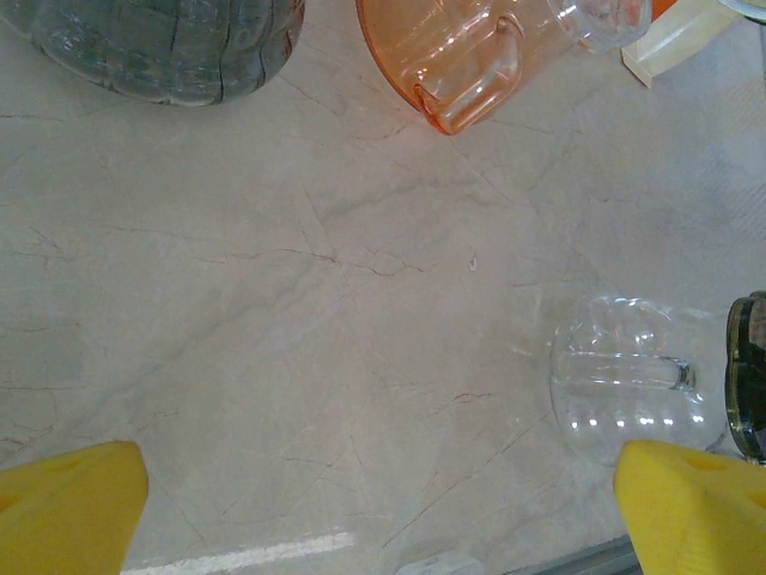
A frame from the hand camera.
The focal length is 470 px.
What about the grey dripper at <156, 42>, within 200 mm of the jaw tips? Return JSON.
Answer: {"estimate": true}
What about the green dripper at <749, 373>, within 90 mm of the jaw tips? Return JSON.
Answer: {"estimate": false}
